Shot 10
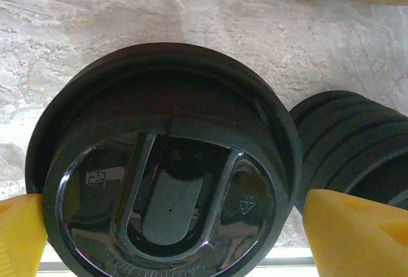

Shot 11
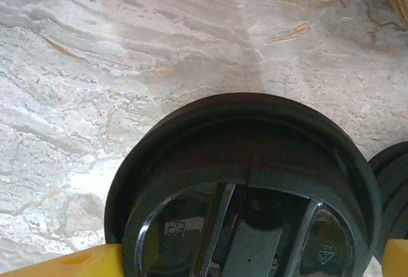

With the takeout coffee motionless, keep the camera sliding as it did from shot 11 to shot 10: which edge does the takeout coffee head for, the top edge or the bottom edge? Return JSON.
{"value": "the top edge"}

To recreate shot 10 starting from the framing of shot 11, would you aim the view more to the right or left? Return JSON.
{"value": "right"}

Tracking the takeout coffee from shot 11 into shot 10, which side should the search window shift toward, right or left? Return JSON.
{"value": "left"}

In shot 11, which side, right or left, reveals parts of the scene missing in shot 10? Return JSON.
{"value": "left"}

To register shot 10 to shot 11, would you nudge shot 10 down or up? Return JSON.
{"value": "down"}

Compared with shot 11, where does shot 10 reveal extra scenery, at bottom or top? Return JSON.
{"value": "bottom"}

